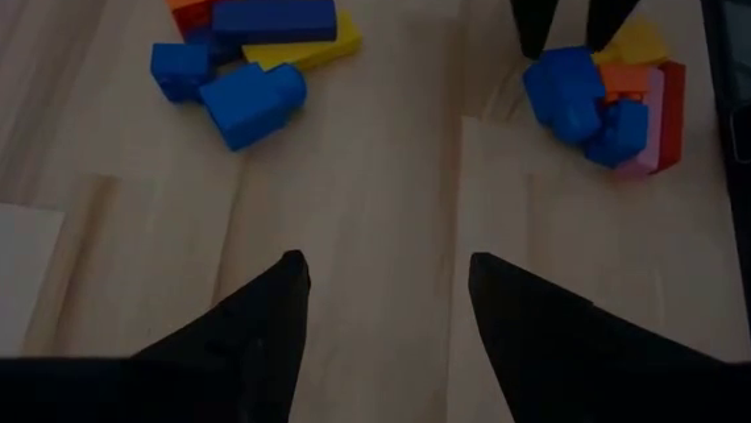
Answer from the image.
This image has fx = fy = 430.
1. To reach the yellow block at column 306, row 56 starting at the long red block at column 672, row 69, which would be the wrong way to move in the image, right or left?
right
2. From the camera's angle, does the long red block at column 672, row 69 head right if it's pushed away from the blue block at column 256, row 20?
yes
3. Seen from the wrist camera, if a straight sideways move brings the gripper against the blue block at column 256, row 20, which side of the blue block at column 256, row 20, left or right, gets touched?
right
